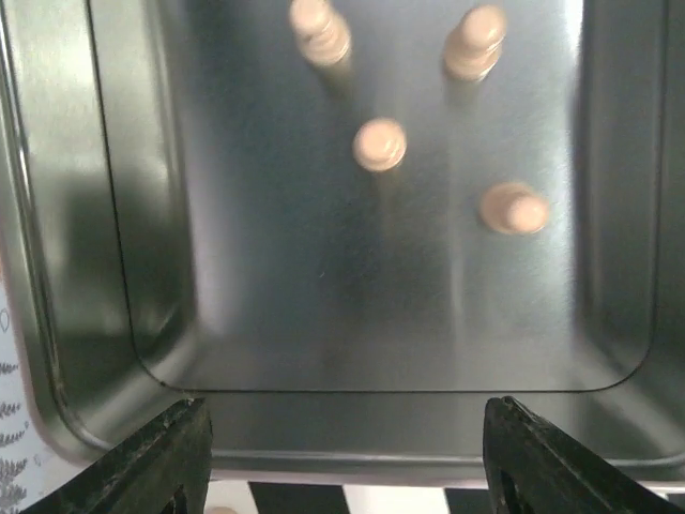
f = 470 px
Estimate the straight-line distance from the gripper tips to the square steel tray at x=75, y=353.
Roughly 10 cm.
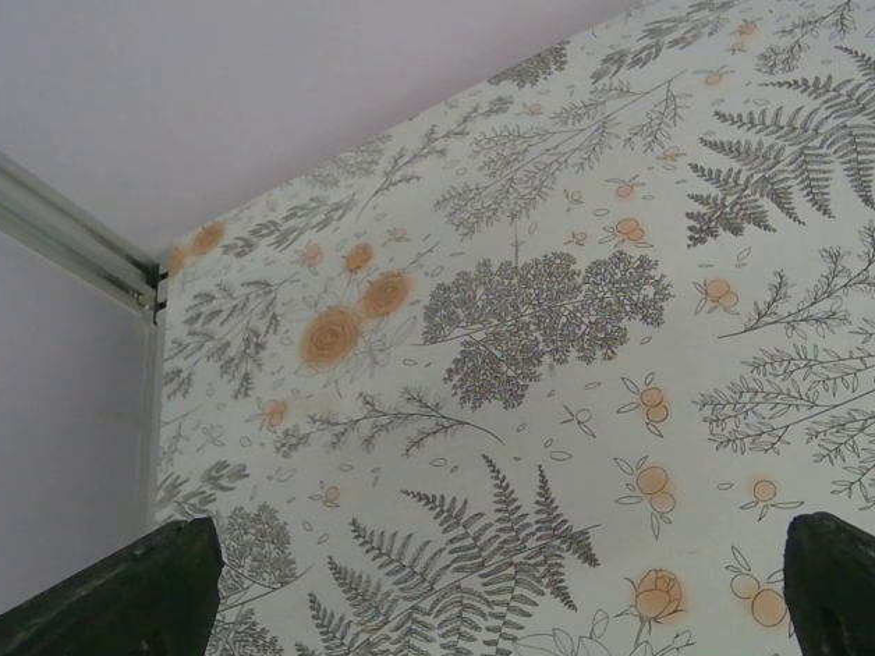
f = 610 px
Estimate the straight-line distance from the gripper tips to the metal rail at x=6, y=181.
Roughly 45 cm.
